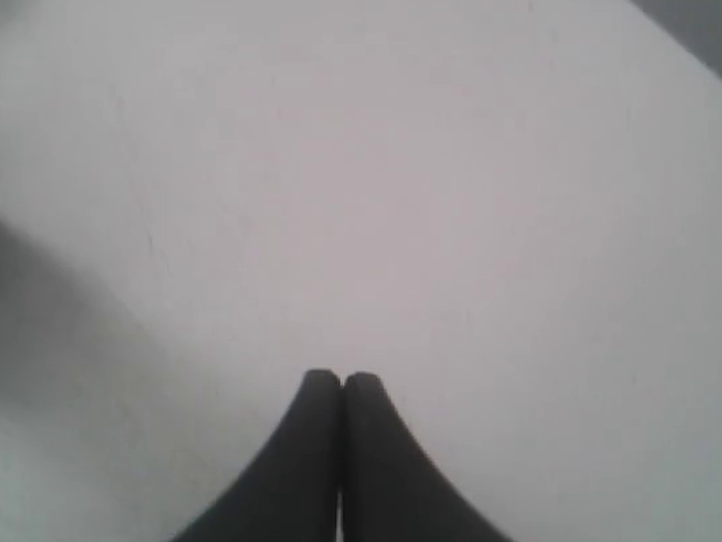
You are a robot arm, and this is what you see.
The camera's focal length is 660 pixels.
Is the spot at x=138, y=158 in excess of 70 cm from the lens?
(A) Yes
(B) No
B
Estimate the camera's range to the spot at x=128, y=250.
(A) 15.1 cm
(B) 61.6 cm
(C) 30.4 cm
(D) 7.4 cm
C
At what distance from the camera does the spot at x=697, y=155 appear?
(A) 43.9 cm
(B) 154.3 cm
(C) 289.2 cm
(D) 82.3 cm
A
If I'm looking through this camera, how far away is the spot at x=359, y=394?
(A) 19.5 cm
(B) 10.8 cm
B
From this vantage point, how far off is the spot at x=155, y=79?
(A) 7.6 cm
(B) 20.3 cm
(C) 12.4 cm
(D) 33.2 cm
D
Give the depth of the spot at x=421, y=266 relative to the camera.
(A) 35.2 cm
(B) 77.0 cm
A
